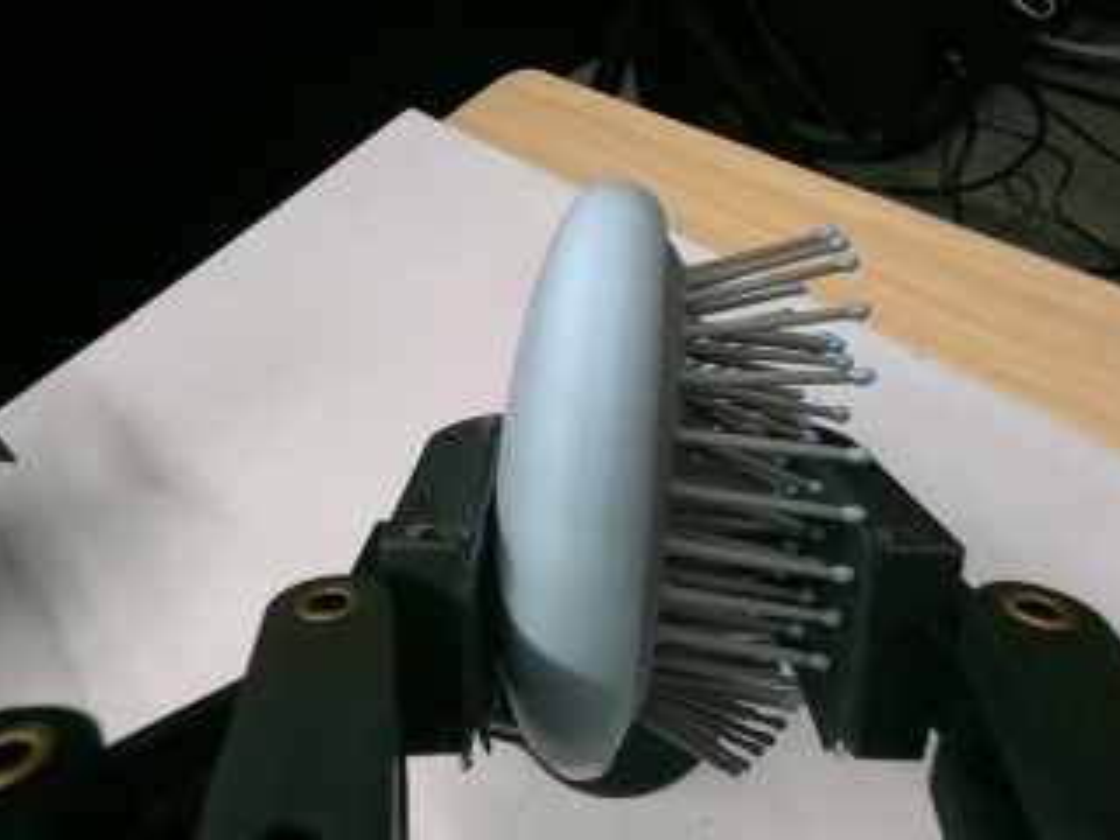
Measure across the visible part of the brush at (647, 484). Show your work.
Actual size ≈ 3.9 cm
Opposite edges: (497, 478), (847, 493)
Apparent size = sqrt((847 - 497)^2 + (493 - 478)^2) = 350 px
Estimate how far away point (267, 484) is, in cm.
38.3
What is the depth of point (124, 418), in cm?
44.1
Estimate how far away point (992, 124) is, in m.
1.364
